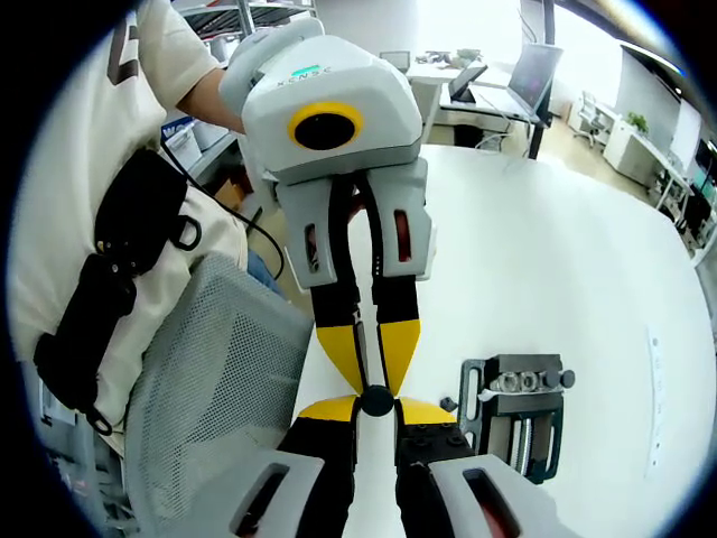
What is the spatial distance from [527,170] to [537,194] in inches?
3.96

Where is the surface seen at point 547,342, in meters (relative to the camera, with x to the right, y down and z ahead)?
(0.227, 0.076, 0.236)

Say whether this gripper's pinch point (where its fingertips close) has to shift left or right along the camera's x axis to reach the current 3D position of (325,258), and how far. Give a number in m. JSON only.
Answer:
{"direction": "left", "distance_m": 0.027}

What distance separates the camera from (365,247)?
13.84 inches

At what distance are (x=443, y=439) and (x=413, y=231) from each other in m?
0.09

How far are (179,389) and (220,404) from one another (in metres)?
0.05

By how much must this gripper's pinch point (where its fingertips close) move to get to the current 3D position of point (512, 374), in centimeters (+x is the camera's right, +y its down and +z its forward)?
(13.1, 2.6, 5.9)

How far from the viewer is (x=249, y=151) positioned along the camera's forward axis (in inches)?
30.82

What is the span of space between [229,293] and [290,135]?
0.20 metres

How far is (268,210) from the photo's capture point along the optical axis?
41.23 inches

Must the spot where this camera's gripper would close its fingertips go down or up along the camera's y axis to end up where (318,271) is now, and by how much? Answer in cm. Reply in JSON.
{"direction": "up", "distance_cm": 6.8}

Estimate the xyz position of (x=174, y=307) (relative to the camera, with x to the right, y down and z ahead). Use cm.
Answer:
(-18.3, 2.3, 16.4)

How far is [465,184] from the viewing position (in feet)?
1.35

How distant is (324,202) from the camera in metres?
0.12

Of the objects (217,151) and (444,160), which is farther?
(217,151)

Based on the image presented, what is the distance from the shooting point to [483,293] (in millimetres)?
287

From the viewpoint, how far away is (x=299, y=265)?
122mm

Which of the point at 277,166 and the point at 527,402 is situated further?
the point at 527,402

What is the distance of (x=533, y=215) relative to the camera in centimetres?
35.1

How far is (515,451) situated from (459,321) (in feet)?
0.56

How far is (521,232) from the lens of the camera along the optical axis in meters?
0.33

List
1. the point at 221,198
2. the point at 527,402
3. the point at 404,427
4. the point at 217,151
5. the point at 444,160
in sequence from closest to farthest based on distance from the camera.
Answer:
the point at 404,427, the point at 527,402, the point at 444,160, the point at 217,151, the point at 221,198

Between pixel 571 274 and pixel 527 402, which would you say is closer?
pixel 527 402

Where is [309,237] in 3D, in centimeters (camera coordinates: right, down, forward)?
(-3.3, -2.5, 12.3)

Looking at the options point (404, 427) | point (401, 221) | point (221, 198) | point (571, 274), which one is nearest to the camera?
point (404, 427)

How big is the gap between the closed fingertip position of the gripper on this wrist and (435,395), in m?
0.14

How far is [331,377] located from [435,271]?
0.628ft
